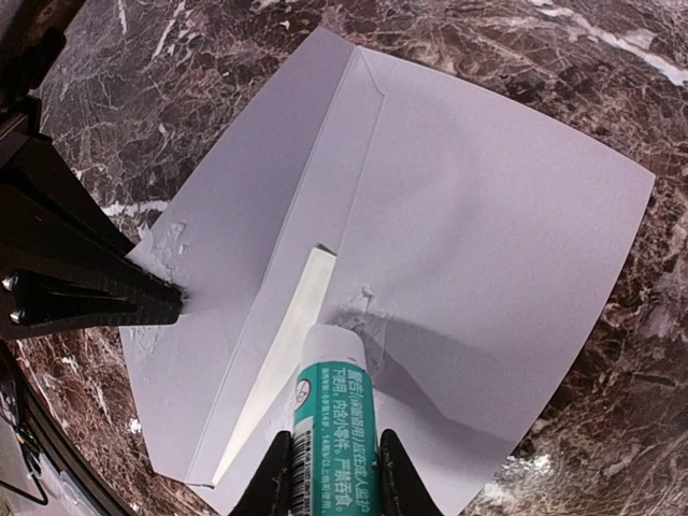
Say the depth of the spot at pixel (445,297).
11.2 cm.
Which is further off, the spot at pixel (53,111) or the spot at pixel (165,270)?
The spot at pixel (53,111).
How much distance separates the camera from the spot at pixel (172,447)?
16.8 cm.
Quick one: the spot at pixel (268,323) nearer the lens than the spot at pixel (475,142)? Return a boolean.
False
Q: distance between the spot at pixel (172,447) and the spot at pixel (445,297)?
16.2 cm.
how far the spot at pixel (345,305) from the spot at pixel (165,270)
6.9 cm.
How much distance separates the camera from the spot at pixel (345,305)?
12.6 cm.
